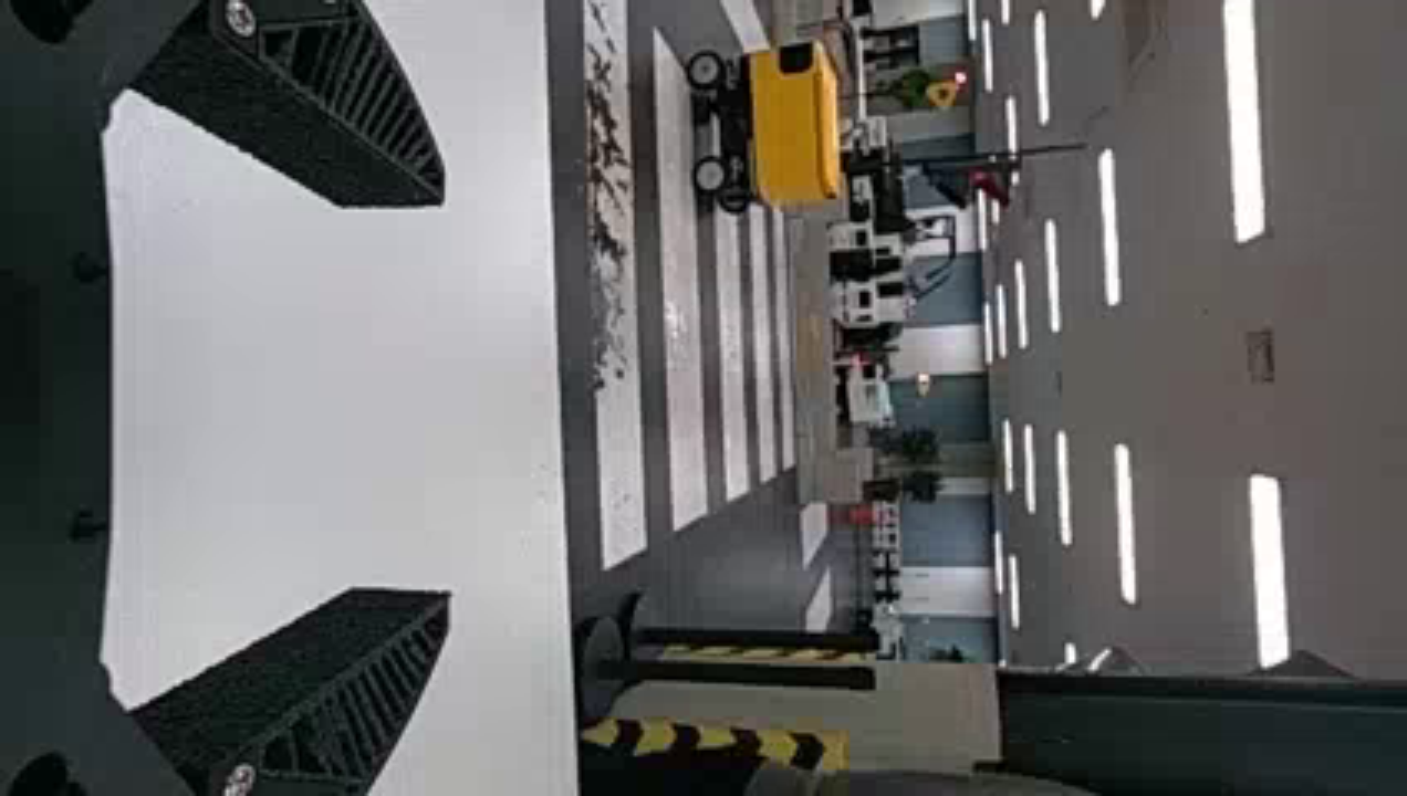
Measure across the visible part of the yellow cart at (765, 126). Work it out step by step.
Real size ≈ 71.3 cm
Opposite edges: (761, 53), (770, 202)
Apparent size = √((770 − 761)² + (202 − 53)²) = 149 px
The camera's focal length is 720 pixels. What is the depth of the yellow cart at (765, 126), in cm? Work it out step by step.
Depth = focal length × real size ÷ apparent size = 720 × 71.3 ÷ 149 = 344.5 cm
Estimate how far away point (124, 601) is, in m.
0.26
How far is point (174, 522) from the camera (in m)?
0.28
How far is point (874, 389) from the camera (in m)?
9.08
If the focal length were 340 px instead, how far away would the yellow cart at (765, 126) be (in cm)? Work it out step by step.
Depth = focal length × real size ÷ apparent size = 340 × 71.3 ÷ 149 = 162.7 cm
